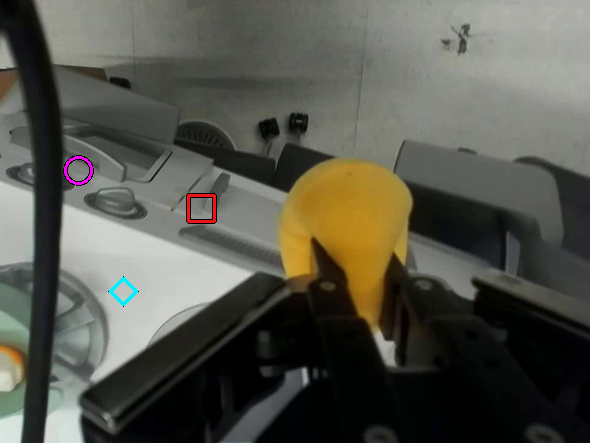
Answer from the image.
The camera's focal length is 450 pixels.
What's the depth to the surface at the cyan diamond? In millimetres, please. 397
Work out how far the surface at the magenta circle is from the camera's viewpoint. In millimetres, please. 468
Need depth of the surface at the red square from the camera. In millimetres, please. 511
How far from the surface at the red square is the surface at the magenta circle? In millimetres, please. 135
